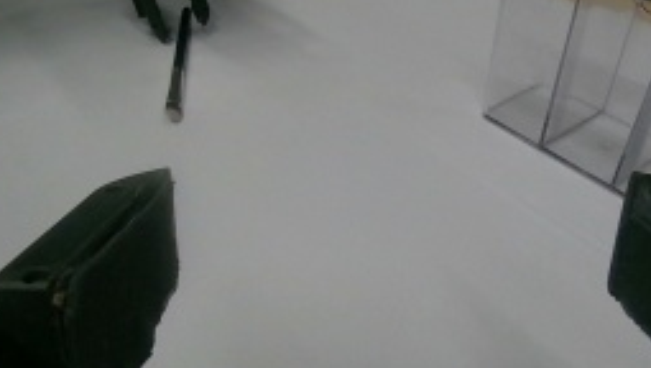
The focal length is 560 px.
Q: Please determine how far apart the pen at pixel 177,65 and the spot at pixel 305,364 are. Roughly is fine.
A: 23 cm
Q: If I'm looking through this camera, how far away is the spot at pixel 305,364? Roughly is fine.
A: 20 cm
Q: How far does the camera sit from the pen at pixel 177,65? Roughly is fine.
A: 36 cm
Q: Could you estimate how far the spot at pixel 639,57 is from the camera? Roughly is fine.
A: 22 cm
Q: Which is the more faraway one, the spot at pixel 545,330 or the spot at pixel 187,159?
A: The spot at pixel 187,159
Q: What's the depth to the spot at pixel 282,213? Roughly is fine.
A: 26 cm
